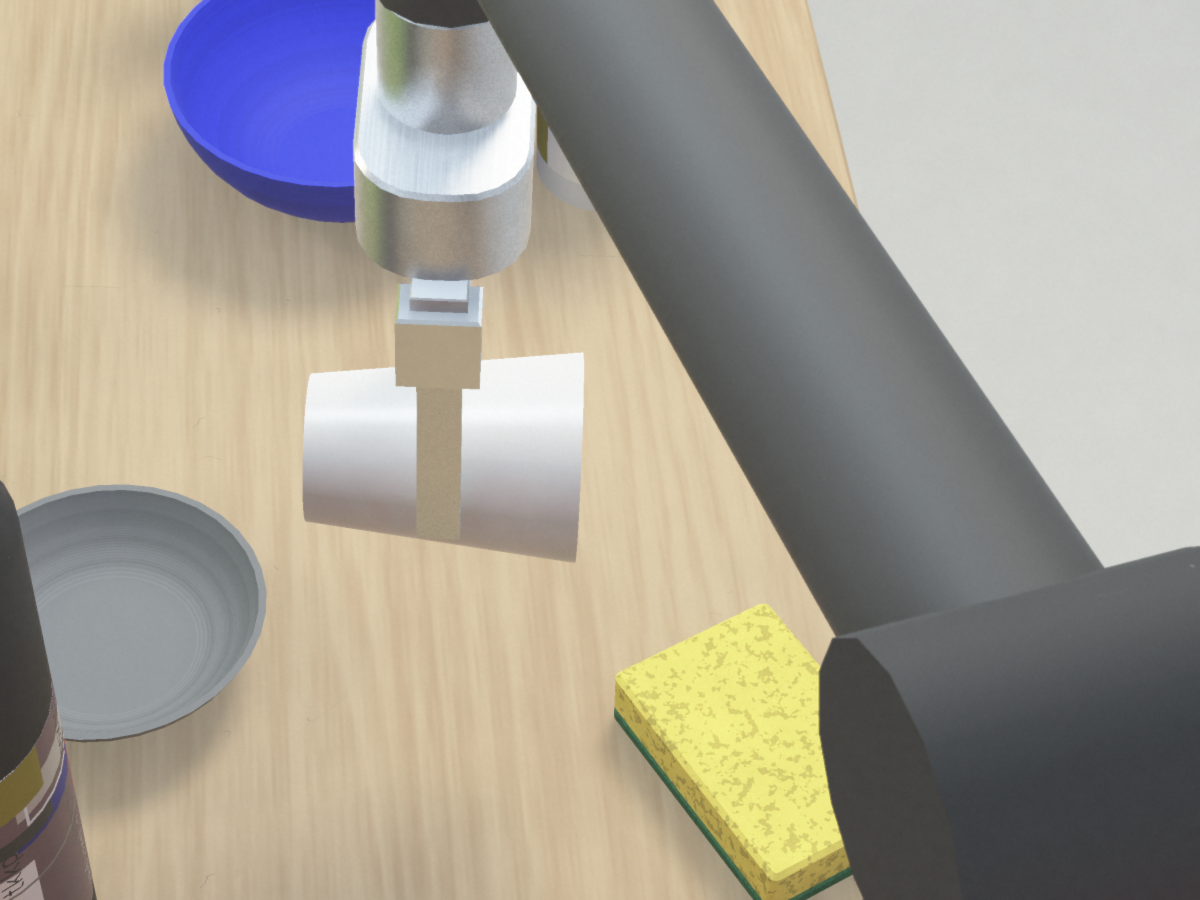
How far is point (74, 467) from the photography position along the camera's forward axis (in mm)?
1150

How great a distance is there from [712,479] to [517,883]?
21.4cm

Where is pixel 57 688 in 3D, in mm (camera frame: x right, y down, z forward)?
(-210, 92, 1070)

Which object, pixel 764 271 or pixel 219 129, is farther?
pixel 219 129

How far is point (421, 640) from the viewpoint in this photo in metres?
1.095

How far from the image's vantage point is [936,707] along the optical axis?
43.7 centimetres

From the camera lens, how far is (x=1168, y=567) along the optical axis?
463 millimetres

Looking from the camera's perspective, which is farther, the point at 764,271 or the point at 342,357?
the point at 342,357

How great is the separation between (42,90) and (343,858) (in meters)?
0.459

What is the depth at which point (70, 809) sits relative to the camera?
36.15 inches

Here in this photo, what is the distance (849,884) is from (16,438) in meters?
0.400

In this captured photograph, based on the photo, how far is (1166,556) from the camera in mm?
470

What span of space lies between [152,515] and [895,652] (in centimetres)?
69.9

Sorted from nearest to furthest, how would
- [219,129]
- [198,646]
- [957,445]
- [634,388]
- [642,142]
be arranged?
1. [957,445]
2. [642,142]
3. [198,646]
4. [634,388]
5. [219,129]

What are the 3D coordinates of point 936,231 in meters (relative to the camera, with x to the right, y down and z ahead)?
(0.275, -0.179, 2.262)

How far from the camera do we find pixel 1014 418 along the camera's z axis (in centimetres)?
212.6

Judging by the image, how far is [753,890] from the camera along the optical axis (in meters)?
1.014

